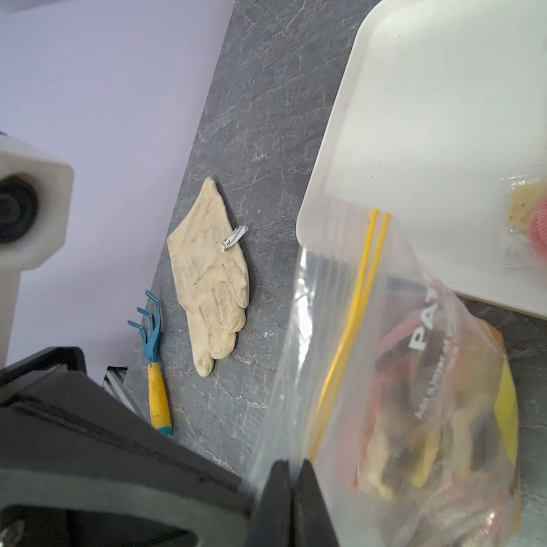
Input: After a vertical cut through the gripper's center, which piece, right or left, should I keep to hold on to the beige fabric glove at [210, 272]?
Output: left
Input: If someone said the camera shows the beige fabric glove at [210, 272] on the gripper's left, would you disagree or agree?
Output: agree
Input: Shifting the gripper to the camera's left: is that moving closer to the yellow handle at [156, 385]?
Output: yes
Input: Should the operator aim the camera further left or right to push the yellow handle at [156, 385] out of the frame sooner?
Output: right
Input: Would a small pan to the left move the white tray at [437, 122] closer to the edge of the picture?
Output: yes
